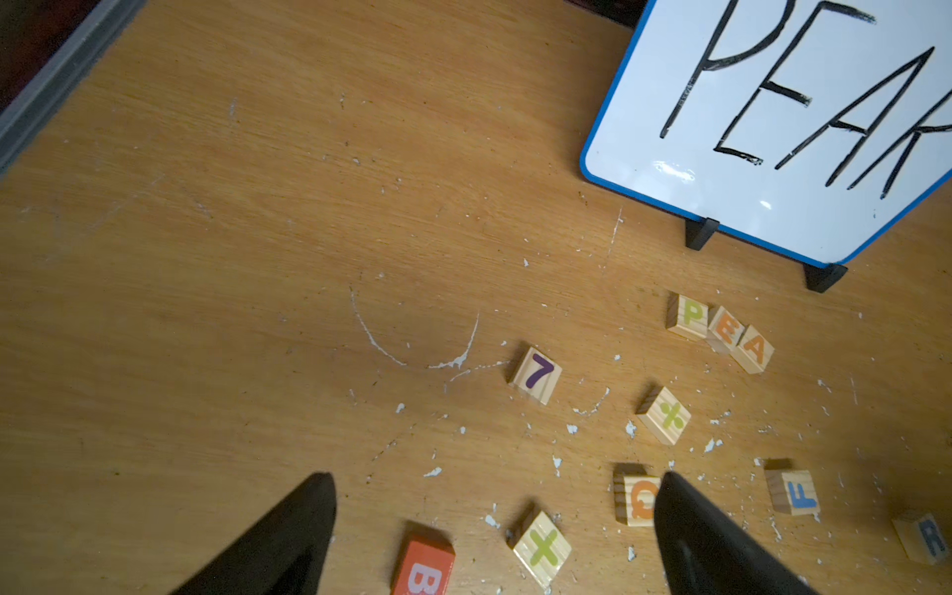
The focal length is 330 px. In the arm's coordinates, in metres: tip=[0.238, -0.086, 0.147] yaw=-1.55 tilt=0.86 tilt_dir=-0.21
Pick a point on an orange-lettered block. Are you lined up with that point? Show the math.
Orange-lettered block: pixel (428, 561)
Spot straight below the gripper: (428, 456)
Gap right in the image ≈ 0.001 m
Gap up in the image ≈ -0.052 m
Image right, in the arm's axes = (cos(yaw), sin(yaw)) = (cos(-1.55), sin(-1.55)) = (0.021, -1.000)
Image up, in the arm's axes = (-sin(yaw), cos(yaw)) = (1.000, 0.021)
Move = gap right · image right + gap up · image up = 0.001 · (0.021, -1.000) + (-0.052) · (1.000, 0.021) = (-0.052, -0.002) m
Target = tip + move = (0.238, -0.086) + (-0.052, -0.002) = (0.186, -0.088) m
Length of the move = √((-0.052)² + (-0.002)²) = 0.052 m
Lined up (within 0.02 m)? 0.052 ≥ 0.02, so no
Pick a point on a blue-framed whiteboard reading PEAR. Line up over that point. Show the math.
Blue-framed whiteboard reading PEAR: pixel (775, 120)
Spot straight below the gripper: (428, 456)
Gap right in the image ≈ 0.259 m
Gap up in the image ≈ 0.238 m
Image right, in the arm's axes = (cos(yaw), sin(yaw)) = (cos(-1.55), sin(-1.55)) = (0.021, -1.000)
Image up, in the arm's axes = (-sin(yaw), cos(yaw)) = (1.000, 0.021)
Move = gap right · image right + gap up · image up = 0.259 · (0.021, -1.000) + 0.238 · (1.000, 0.021) = (0.243, -0.254) m
Target = tip + move = (0.238, -0.086) + (0.243, -0.254) = (0.481, -0.340) m
Length of the move = √(0.243² + (-0.254)²) = 0.352 m
Lined up before the move (within 0.02 m)? 0.352 ≥ 0.02, so no
